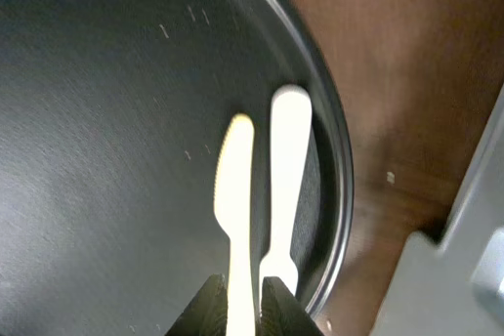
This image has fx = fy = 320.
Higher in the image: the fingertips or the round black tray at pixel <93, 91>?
The round black tray at pixel <93, 91>.

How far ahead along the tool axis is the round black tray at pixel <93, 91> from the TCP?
Approx. 12.2 cm.

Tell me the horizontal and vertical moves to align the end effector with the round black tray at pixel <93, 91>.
9.2 cm to the left, then 3.8 cm up.

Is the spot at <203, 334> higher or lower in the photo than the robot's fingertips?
Lower.

